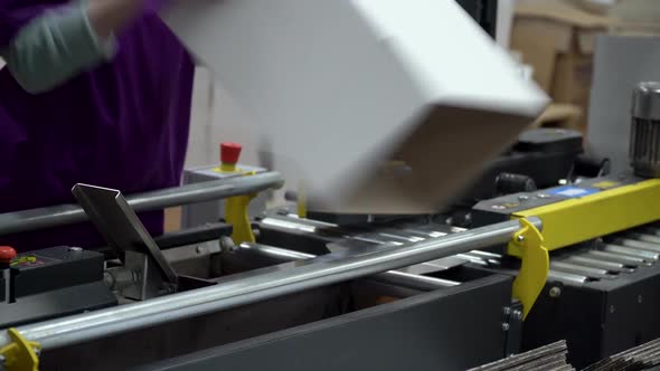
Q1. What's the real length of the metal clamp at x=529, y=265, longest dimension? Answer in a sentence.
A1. From one end to the other, the metal clamp at x=529, y=265 is roughly 0.6 ft.

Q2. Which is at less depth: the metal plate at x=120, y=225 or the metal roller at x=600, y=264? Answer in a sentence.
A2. When the metal plate at x=120, y=225 and the metal roller at x=600, y=264 are compared by distance to the camera, the closer is the metal plate.

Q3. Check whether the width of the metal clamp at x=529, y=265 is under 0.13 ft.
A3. No.

